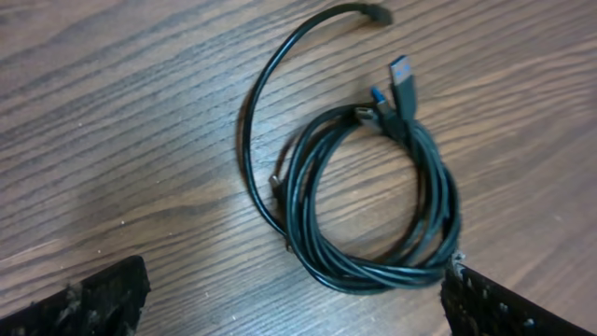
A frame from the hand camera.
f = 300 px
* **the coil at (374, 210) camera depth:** 21.6 cm
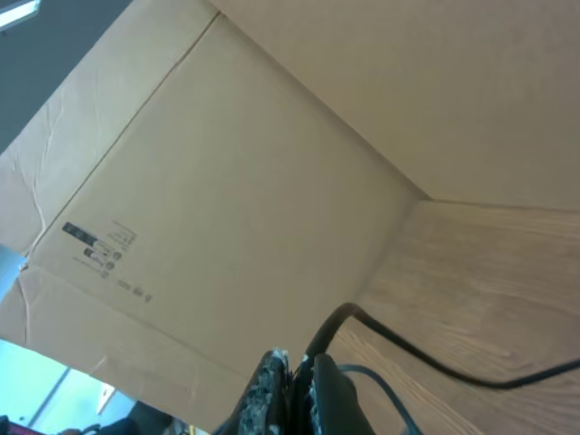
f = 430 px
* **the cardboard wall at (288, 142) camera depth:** 98.5 cm
